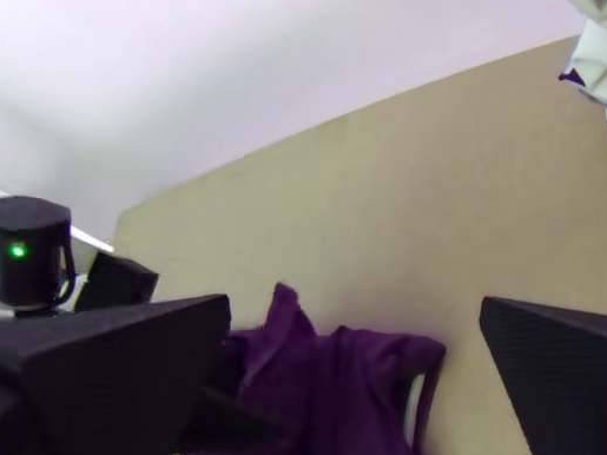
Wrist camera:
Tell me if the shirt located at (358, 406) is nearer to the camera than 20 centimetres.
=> Nope.
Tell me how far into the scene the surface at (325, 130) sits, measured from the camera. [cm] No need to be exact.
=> 48 centimetres.
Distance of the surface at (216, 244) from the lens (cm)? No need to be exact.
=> 55 centimetres.
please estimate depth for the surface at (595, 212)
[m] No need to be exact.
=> 0.24 metres.
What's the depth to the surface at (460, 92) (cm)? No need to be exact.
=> 36 centimetres.
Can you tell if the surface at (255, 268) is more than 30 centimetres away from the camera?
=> Yep.
